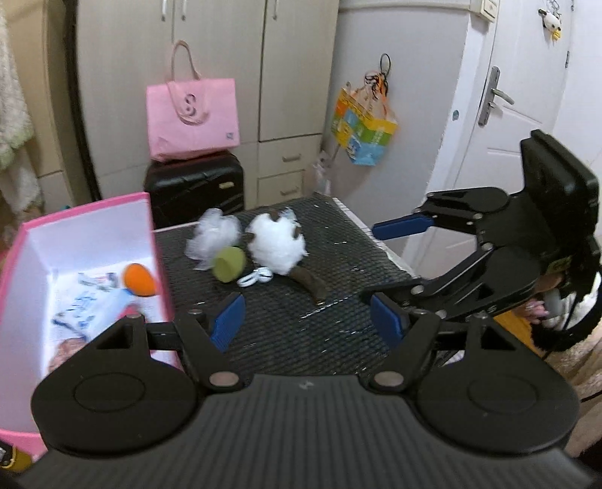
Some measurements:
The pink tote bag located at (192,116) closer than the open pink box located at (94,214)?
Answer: no
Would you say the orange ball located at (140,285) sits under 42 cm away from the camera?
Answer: yes
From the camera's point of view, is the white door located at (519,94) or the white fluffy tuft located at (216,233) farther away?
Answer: the white door
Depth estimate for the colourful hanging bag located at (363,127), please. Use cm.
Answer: roughly 91.3 cm
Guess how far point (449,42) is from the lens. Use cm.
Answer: roughly 61.4 cm
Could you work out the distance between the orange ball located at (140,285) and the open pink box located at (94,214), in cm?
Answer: roughly 11.5 cm
